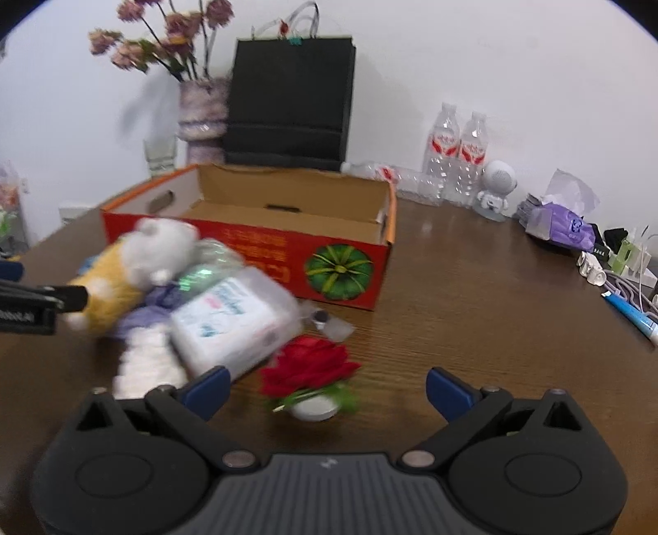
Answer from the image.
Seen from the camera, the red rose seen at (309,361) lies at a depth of 7.0 in.
